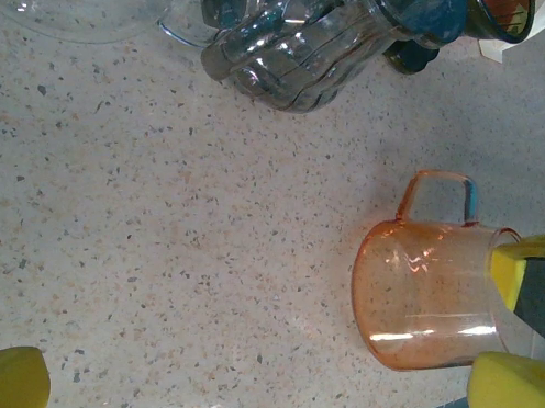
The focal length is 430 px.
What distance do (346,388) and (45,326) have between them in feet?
0.645

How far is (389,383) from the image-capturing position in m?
0.313

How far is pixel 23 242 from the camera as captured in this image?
16.9 cm

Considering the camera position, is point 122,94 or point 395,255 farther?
point 395,255

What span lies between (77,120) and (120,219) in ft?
0.160

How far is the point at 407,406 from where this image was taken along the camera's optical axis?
32.4cm

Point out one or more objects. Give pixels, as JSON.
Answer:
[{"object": "dripper", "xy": [426, 294]}]

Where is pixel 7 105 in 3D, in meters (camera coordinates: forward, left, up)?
(0.170, 0.109, 0.040)

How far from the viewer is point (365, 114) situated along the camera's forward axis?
0.322m

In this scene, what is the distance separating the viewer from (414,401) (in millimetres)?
331

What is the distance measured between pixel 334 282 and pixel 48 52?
0.687ft

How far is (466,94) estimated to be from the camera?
1.399ft

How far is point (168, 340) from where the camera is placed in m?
0.206

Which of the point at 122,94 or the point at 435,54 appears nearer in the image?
the point at 122,94

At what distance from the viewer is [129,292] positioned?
7.71 inches

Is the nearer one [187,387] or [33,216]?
[33,216]

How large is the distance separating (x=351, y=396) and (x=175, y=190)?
18.4cm

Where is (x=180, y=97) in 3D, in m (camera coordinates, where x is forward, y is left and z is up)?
(0.223, 0.048, 0.056)
